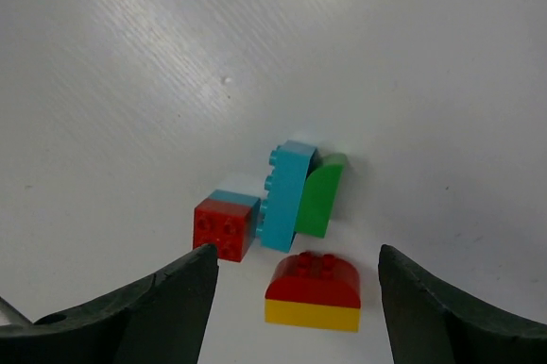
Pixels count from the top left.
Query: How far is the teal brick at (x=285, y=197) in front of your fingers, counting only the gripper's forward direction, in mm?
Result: 62 millimeters.
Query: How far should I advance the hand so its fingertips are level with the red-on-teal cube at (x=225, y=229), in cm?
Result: 5.1 centimeters.
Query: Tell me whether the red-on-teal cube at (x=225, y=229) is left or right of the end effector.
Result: Left.
